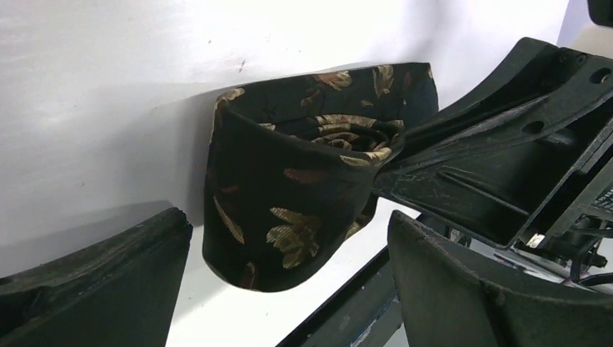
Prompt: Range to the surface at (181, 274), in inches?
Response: 5.5in

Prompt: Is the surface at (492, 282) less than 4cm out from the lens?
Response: Nope

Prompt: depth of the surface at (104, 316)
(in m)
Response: 0.085m

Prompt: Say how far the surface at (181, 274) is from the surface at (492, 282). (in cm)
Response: 11.0cm

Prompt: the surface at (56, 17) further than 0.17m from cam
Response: Nope

